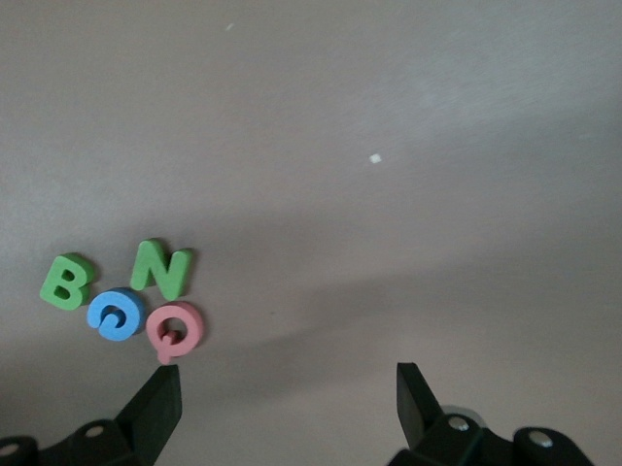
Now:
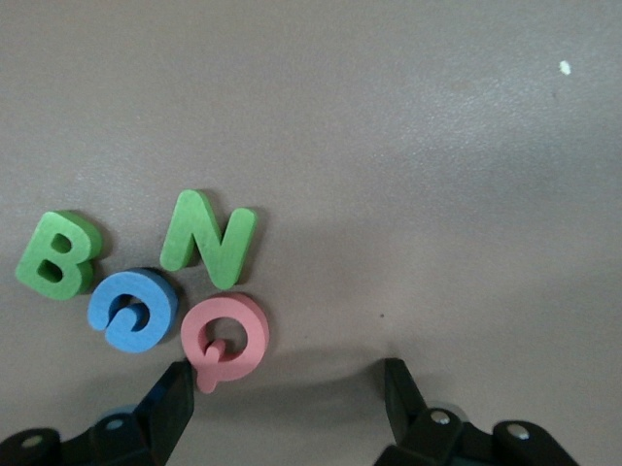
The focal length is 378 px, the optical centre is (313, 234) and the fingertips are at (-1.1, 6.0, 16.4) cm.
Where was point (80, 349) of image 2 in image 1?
[83, 339]
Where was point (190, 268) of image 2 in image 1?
[150, 287]
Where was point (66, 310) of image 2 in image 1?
[73, 315]
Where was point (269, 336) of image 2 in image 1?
[203, 327]
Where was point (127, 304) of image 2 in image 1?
[112, 311]
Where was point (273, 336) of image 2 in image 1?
[206, 327]
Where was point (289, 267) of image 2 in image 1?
[214, 285]
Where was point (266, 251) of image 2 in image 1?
[199, 275]
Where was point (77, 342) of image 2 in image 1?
[81, 335]
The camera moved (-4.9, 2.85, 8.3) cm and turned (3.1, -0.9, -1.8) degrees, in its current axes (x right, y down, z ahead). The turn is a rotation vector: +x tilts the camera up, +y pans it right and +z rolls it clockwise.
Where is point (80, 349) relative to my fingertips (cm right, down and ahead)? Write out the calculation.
Same point in image 1: (83, 339)
Lens distortion: small
Corrected for the turn = (83, 339) rotated by (-3.1, 0.9, 1.8) degrees = (84, 353)
Disparity in x = 84 - 80 = 4 px, too small to triangulate
Depth ≈ 15.2 cm
Right of the camera ≈ -9.5 cm
Down from the camera ≈ 4.7 cm
From the fingertips = (right, down, depth) - fingertips = (-9.5, 4.7, 15.2) - (-1.1, 6.0, 16.4) = (-8.4, -1.3, -1.2) cm
Would closing now pinch that exact spot? no
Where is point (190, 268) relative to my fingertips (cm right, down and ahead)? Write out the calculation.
Same point in image 1: (150, 287)
Lens distortion: small
Corrected for the turn = (150, 287) rotated by (-3.1, 0.9, 1.8) degrees = (154, 303)
Disparity in x = 154 - 190 = -36 px
Pixels from centre = 154 - 313 = -159 px
Depth = (focal length × move right - pixels from centre × move ahead) / disparity = (378 × (-4.9) - (-159) × 8.3) / (-36) = (-1852.2 - (-1319.7)) / (-36) = -532.5 / (-36) = 14.8 cm
Right of the camera = (x - centre x) × depth / focal length = (190 - 313) × 14.8 / 378 = -4.8 cm
Down from the camera = (y - centre y) × depth / focal length = (268 - 234) × 14.8 / 378 = 1.3 cm
From the fingertips = (right, down, depth) - fingertips = (-4.8, 1.3, 14.8) - (-1.1, 6.0, 16.4) = (-3.7, -4.7, -1.6) cm
Would closing now pinch that exact spot? no
